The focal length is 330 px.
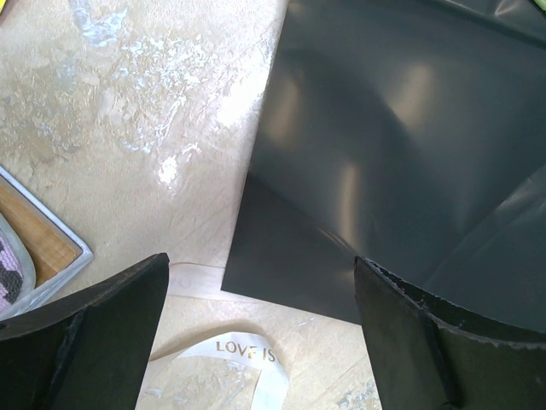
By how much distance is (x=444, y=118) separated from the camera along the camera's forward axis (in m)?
0.262

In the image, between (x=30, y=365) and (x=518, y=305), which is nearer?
(x=30, y=365)

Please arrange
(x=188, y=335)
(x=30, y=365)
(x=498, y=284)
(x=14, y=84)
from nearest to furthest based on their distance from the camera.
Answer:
(x=30, y=365)
(x=14, y=84)
(x=188, y=335)
(x=498, y=284)

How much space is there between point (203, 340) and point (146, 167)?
14.1 centimetres

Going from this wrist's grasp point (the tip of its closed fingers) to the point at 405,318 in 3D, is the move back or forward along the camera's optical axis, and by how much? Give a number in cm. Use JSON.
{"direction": "back", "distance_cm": 5.9}

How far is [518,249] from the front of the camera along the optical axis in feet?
0.937

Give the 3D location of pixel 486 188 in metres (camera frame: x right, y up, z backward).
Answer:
(0.174, 0.016, -0.275)

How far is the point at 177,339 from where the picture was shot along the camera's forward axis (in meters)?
0.262

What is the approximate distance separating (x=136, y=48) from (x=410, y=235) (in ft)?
0.811

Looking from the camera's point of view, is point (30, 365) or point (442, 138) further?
point (442, 138)

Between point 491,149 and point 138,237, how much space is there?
0.947ft

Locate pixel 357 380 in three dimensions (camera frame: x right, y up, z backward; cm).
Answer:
(7.0, -15.3, -29.3)

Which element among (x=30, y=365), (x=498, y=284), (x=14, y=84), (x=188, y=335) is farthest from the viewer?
(x=498, y=284)

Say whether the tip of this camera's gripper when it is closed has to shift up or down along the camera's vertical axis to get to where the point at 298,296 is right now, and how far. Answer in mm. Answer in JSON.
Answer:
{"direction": "down", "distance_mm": 47}

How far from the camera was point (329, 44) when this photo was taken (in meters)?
0.241

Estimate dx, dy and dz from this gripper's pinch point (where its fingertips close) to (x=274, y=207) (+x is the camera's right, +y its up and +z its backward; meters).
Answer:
(0.005, 0.024, -0.105)

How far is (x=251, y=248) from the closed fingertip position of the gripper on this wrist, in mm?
108

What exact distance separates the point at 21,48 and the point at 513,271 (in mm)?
411

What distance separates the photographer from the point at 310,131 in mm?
248

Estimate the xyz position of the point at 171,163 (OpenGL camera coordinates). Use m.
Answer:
(-0.077, 0.032, -0.239)

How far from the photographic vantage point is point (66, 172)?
229 mm

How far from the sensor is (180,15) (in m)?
0.224

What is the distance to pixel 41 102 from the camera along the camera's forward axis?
0.722 feet

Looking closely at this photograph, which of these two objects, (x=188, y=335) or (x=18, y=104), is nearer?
(x=18, y=104)

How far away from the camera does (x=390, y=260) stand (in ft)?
0.891

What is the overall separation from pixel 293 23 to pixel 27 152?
204 mm

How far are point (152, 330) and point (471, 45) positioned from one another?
0.292 m
